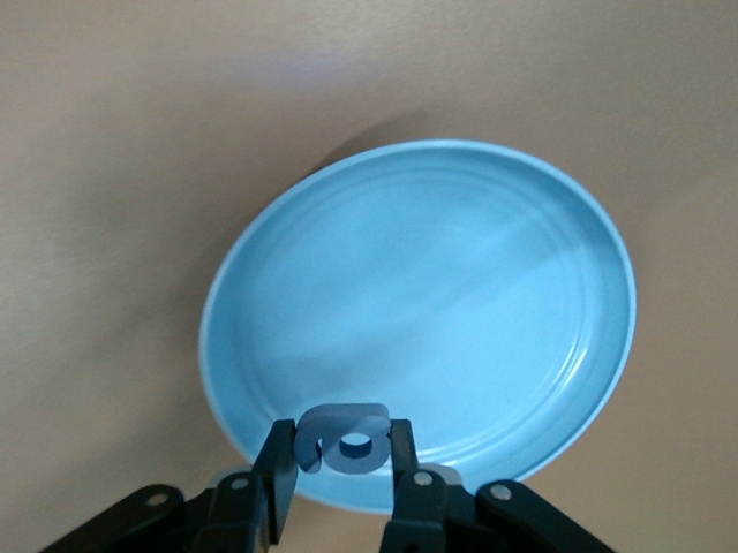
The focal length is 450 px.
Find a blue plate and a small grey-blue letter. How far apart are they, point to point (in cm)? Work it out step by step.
Blue plate: pixel (462, 289), depth ≈ 21.3 cm
Small grey-blue letter: pixel (346, 442), depth ≈ 14.8 cm
Gap in the image plane ≈ 7.2 cm
Depth gap = 21.3 - 14.8 = 6.5 cm
Straight-line distance = sqrt(gap in the image plane^2 + depth gap^2) = sqrt(7.2^2 + 6.5^2) = 9.7 cm
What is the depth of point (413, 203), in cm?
19.2
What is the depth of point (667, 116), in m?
0.193
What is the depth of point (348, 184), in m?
0.182
